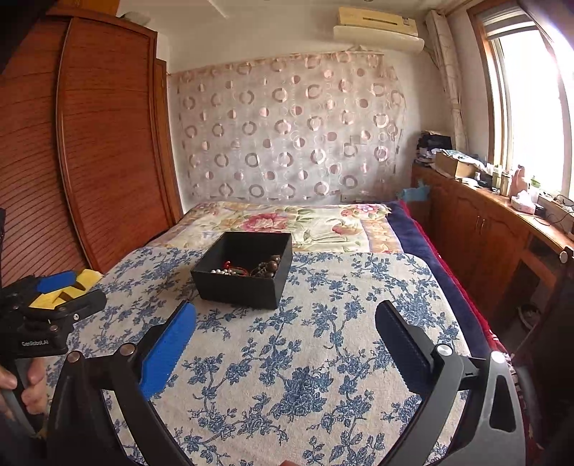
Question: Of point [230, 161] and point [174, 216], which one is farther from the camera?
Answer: point [230, 161]

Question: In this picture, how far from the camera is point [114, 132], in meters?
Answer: ~0.77 meters

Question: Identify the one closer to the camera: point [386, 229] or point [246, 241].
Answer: point [246, 241]

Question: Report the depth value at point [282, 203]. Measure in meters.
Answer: ~2.24 meters

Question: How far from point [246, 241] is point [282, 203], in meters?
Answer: ~1.89 meters

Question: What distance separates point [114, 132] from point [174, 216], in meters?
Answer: ~0.75 meters

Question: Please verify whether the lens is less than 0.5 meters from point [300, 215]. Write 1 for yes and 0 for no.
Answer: 0

